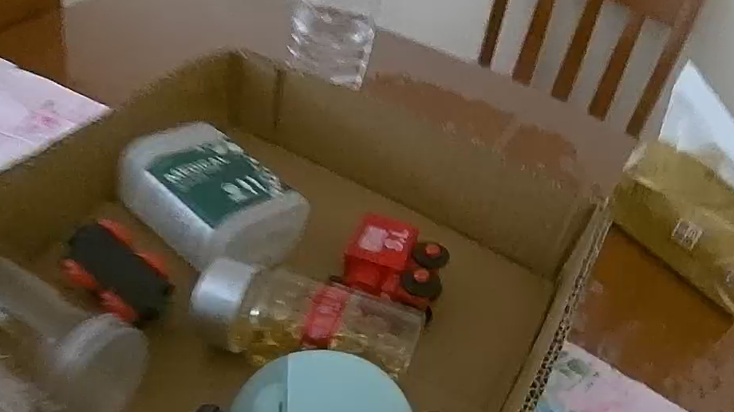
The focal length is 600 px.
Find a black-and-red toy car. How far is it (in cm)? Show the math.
Position in the image: (384, 261)
Edge pixels: (349, 243), (441, 282)
Span in pixels = √((441 − 349)² + (282 − 243)²) = 100 px
True span ≈ 4.9 cm
Depth = focal length × true span / span in pixels = 600 × 4.9 / 100 = 29.4 cm
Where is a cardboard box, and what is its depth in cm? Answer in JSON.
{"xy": [522, 237], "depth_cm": 33.1}
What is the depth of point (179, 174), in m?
0.281
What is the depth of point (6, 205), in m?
0.261
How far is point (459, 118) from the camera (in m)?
0.473
